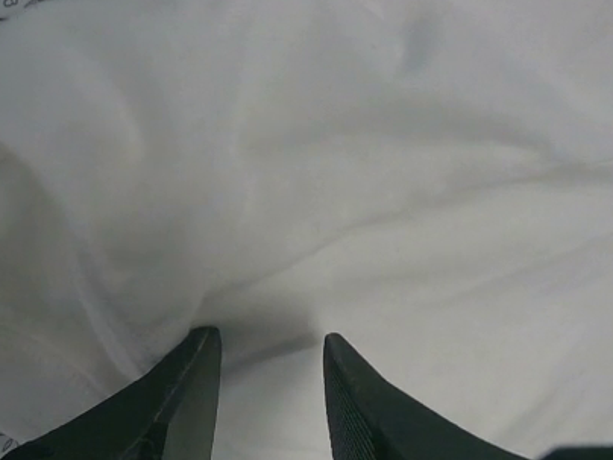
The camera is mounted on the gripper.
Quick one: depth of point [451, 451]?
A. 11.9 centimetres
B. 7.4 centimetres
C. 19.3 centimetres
B
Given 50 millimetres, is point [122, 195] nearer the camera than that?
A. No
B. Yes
A
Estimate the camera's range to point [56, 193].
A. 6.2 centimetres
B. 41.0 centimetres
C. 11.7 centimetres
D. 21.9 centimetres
C
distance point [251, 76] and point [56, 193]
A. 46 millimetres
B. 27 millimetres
A
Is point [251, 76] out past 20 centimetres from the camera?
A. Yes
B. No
B
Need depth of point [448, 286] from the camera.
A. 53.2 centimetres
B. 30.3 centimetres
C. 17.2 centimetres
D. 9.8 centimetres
C
